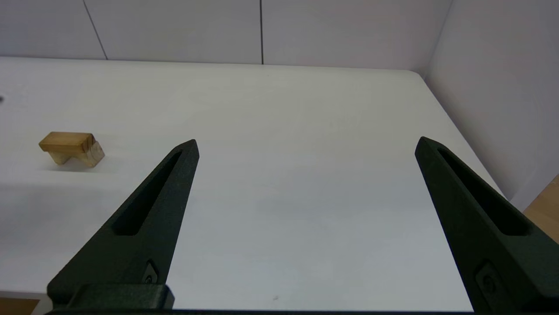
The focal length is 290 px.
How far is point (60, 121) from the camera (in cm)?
49.7
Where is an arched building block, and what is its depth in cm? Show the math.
Location: (72, 148)
Endpoints: (40, 146), (103, 151)
Span in the image = √((103 - 40)² + (151 - 146)²) = 63 px
Real span ≈ 8.4 cm
Depth = focal length × real span / span in the image = 290 × 8.4 / 63 = 38.7 cm
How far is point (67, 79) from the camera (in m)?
0.623
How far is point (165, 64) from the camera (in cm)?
67.2
